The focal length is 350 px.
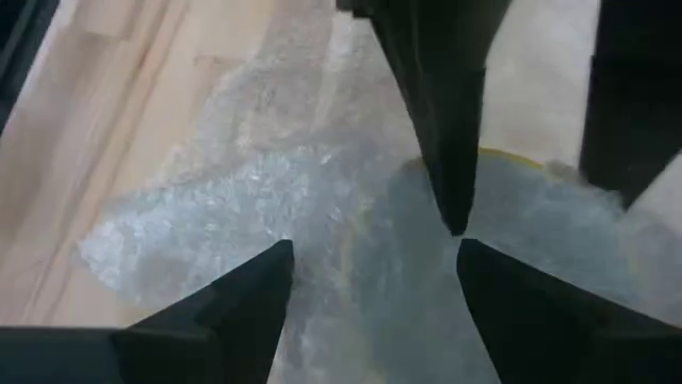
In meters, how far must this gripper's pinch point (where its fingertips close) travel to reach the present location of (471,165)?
0.044

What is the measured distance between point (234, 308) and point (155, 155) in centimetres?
18.4

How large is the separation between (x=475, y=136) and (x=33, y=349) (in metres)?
0.110

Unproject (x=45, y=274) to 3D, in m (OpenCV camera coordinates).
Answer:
(-0.165, 0.045, 0.191)

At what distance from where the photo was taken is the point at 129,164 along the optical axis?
8.29 inches

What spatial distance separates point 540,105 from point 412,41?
19.7 cm

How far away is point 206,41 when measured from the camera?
9.26 inches

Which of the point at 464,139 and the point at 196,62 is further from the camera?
the point at 196,62

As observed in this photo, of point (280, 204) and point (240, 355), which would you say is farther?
point (280, 204)

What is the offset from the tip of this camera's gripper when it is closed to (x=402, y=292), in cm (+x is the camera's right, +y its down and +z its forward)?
(1.3, 2.1, 2.7)

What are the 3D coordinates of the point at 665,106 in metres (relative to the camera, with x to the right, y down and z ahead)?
(0.102, -0.028, 0.108)

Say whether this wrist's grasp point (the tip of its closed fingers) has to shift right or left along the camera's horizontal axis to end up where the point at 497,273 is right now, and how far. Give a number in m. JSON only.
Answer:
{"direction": "right", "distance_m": 0.027}

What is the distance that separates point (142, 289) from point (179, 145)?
88 mm

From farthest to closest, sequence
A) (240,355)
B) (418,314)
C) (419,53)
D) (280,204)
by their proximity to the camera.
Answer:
1. (280,204)
2. (418,314)
3. (419,53)
4. (240,355)

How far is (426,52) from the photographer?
0.091 metres

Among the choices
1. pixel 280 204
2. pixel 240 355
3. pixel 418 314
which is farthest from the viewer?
pixel 280 204

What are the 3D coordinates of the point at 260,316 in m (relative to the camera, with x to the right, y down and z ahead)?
(-0.018, 0.027, 0.076)

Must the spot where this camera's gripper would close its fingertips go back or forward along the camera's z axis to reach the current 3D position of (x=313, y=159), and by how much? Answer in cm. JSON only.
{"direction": "forward", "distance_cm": 10.5}

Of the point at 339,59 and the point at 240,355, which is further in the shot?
the point at 339,59

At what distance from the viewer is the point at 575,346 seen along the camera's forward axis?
0.060 metres

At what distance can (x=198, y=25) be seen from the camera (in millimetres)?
238

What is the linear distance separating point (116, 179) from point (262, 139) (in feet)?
0.298

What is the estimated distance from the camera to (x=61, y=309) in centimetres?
18.7

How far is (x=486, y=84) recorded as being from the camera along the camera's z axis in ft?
0.794

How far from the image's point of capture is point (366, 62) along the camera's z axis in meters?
0.239

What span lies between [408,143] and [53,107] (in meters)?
0.228

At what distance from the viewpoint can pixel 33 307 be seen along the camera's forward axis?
0.186 metres
